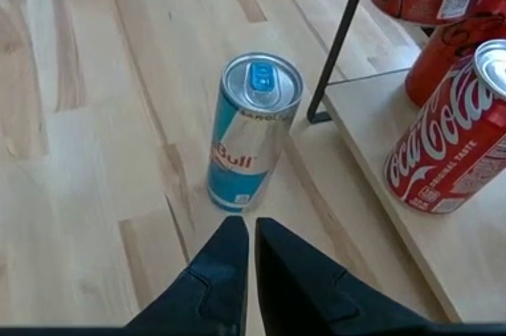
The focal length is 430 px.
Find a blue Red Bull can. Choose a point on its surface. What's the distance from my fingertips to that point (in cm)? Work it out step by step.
Where the fingertips would meet: pixel (259, 238), depth ≈ 10.9 cm
Blue Red Bull can: pixel (248, 130), depth ≈ 27.2 cm
Forward = object depth - fingertip depth = 27.2 - 10.9 = 16.3 cm
Right of the fingertips ≈ 0.9 cm
Down from the fingertips ≈ -4.1 cm
Total distance = sqrt(forward^2 + right^2 + down^2) = sqrt(16.3^2 + 0.9^2 + (-4.1)^2) = 16.8 cm
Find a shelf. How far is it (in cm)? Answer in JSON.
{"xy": [486, 249], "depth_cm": 31.8}
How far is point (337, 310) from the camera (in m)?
0.061
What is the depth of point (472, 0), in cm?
24.4
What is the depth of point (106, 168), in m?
0.379
